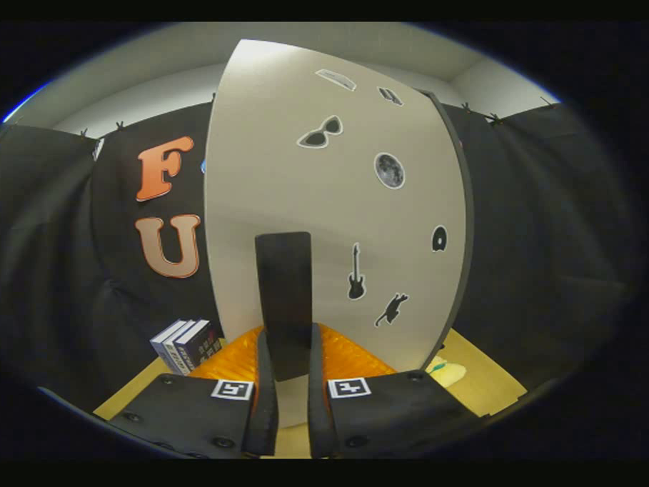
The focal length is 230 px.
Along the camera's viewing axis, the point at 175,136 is 0.72 meters out.
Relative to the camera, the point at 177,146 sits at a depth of 0.73 meters.
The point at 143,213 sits 0.73 meters from the camera.
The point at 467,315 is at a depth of 0.92 meters.
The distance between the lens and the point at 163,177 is 0.73 meters.
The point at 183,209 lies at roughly 0.74 meters from the camera.
